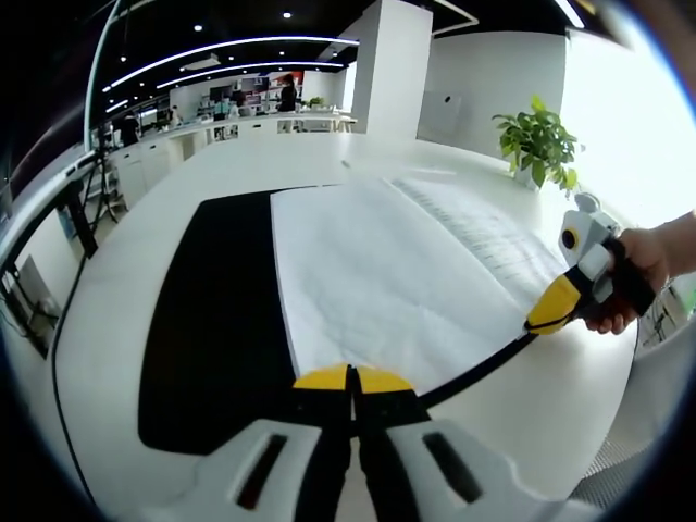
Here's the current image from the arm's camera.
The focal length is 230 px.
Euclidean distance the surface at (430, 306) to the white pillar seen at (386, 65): 298 centimeters
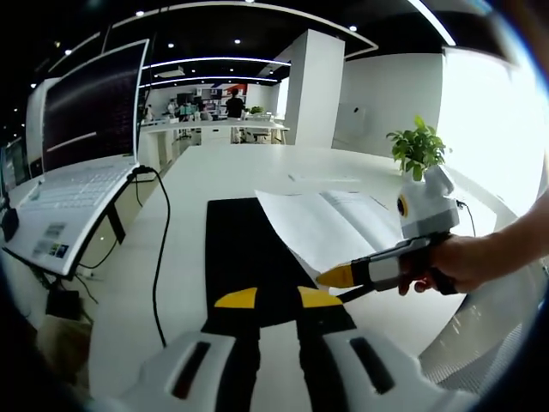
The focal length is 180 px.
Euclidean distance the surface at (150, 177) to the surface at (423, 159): 299 centimeters
